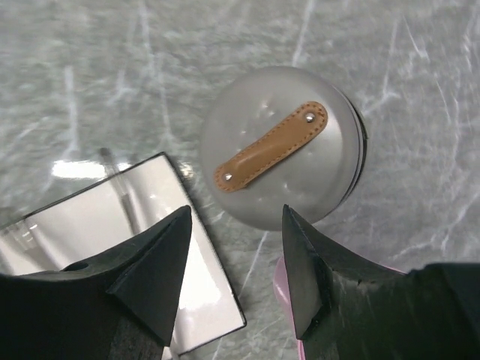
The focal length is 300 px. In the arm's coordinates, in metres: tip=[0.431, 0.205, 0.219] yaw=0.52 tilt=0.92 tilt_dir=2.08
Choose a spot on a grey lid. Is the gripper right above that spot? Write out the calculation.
Grey lid: pixel (316, 178)
Spot straight below the gripper: (236, 209)
Offset right in the picture ≈ 0.050 m
Offset up in the picture ≈ 0.021 m
Picture right, in the arm's axes = (cos(yaw), sin(yaw)) = (cos(0.52), sin(0.52)) = (0.868, 0.497)
Picture up, in the arm's axes = (-sin(yaw), cos(yaw)) = (-0.497, 0.868)
Move = offset right * picture right + offset up * picture up = 0.050 * (0.868, 0.497) + 0.021 * (-0.497, 0.868) = (0.033, 0.043) m
New position = tip + move = (0.431, 0.205) + (0.033, 0.043) = (0.464, 0.248) m
Length of the move = sqrt(0.033^2 + 0.043^2) = 0.054 m
Lined up (within 0.02 m)? 0.054 >= 0.02, so no
